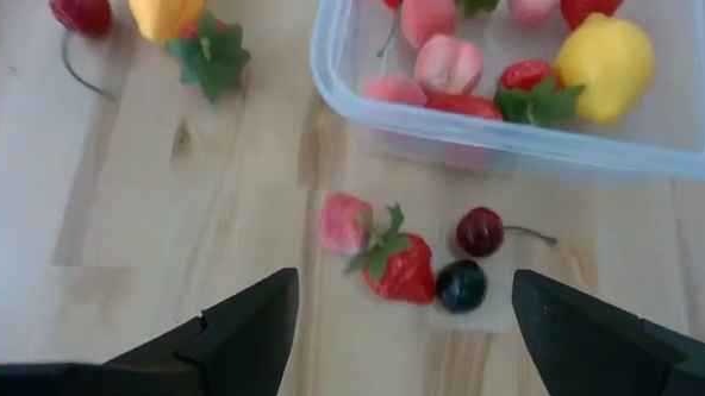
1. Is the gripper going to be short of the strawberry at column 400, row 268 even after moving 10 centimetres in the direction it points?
No.
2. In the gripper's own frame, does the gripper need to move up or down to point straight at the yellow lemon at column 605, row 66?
Up.
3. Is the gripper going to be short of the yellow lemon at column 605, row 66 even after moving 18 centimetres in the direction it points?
No.
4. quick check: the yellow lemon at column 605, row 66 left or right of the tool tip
Right.
